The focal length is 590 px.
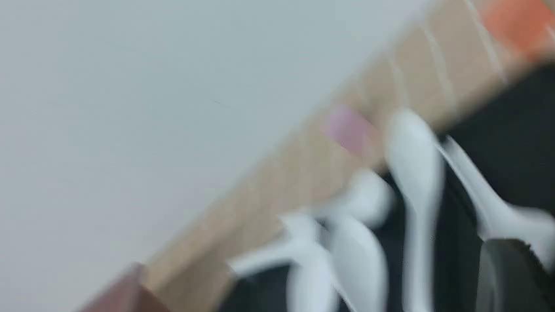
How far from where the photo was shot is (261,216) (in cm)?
64.4

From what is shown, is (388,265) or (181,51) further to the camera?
(181,51)

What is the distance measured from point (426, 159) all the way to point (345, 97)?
0.22m

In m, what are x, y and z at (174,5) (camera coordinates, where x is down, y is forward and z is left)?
(-0.153, 0.608, 0.104)

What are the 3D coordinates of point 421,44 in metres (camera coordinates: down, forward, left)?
(-0.109, 0.570, -0.141)

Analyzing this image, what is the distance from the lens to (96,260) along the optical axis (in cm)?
86.1

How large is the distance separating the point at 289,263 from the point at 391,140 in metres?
0.14

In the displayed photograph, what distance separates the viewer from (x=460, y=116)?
1.436 ft

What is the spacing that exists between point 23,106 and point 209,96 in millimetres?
212

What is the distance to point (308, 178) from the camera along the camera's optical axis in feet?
1.99

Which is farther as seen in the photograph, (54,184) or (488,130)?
(54,184)

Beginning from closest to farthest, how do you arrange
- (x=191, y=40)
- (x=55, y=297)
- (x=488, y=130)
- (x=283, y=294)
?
(x=488, y=130) < (x=283, y=294) < (x=191, y=40) < (x=55, y=297)

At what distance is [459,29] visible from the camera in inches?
20.79

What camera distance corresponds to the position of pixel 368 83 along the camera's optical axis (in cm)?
61.6

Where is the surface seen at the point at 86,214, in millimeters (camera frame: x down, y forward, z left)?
(76, 804, 250)

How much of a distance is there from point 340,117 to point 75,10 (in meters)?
0.29

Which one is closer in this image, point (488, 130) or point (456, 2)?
point (488, 130)

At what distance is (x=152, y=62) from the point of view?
0.65 metres

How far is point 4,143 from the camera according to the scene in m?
0.73

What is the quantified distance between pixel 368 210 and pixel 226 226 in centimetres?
28.6

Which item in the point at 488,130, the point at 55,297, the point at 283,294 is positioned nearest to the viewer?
the point at 488,130

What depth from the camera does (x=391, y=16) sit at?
0.60 metres

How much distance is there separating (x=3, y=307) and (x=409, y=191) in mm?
741
